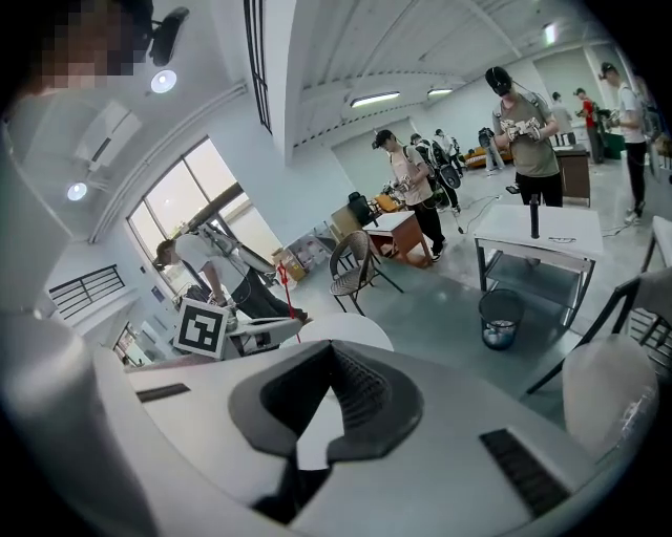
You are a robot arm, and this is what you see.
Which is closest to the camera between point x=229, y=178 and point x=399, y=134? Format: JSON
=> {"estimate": "point x=229, y=178"}
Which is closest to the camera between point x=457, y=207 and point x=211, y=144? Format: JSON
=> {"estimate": "point x=457, y=207"}
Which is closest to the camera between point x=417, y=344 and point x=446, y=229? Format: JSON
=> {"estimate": "point x=417, y=344"}
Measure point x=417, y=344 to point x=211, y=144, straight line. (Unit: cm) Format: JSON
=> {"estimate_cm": 563}
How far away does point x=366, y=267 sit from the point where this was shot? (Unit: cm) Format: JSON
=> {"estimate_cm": 113}
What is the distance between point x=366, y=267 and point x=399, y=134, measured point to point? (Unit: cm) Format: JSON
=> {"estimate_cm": 520}
